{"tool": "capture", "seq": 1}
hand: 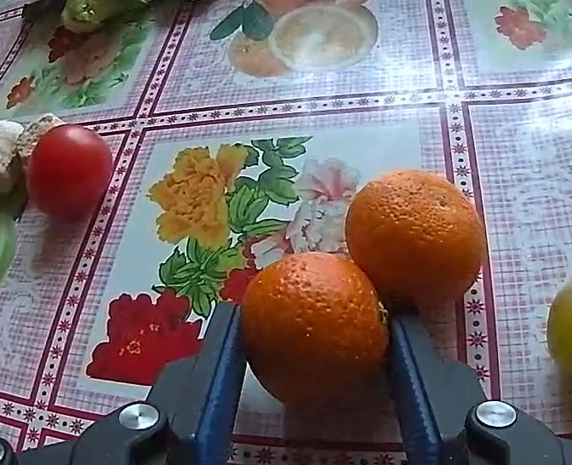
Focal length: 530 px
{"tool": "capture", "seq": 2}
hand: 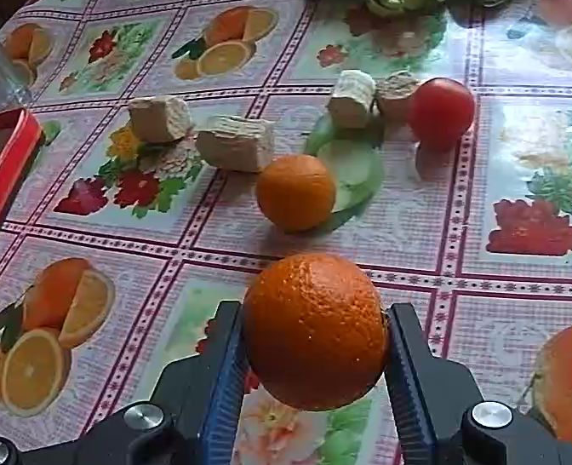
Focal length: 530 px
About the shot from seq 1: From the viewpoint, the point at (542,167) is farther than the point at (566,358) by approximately 43 millimetres.
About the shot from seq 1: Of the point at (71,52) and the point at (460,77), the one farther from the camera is the point at (71,52).
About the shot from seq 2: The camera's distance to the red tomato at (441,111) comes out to 227 millimetres.
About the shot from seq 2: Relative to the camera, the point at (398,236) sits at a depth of 216 millimetres.
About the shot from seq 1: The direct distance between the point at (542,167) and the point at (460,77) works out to 49 millimetres.
